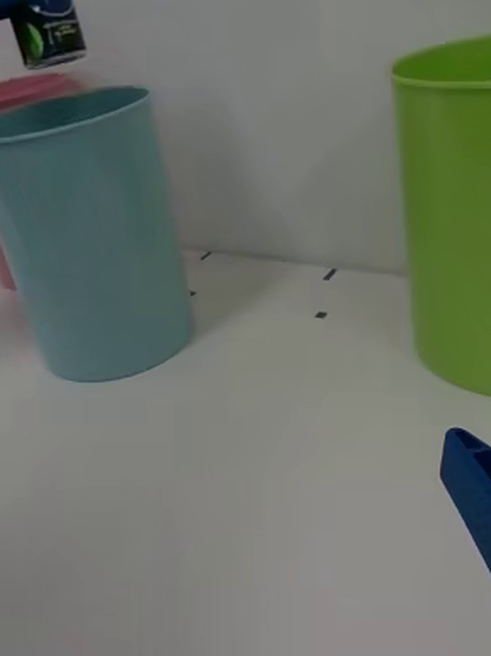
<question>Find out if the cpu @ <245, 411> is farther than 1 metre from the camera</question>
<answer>I can't find the cpu in this picture.</answer>
<question>What's the spatial distance between the can @ <39, 11> and pixel <490, 379>? Use a full sentence.</question>
<answer>The 3D distance between the can @ <39, 11> and pixel <490, 379> comes to 0.390 metres.</answer>
<question>Point to a light blue bin.</question>
<answer><85, 235></answer>
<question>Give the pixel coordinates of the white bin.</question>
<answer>I can't spot any white bin.</answer>
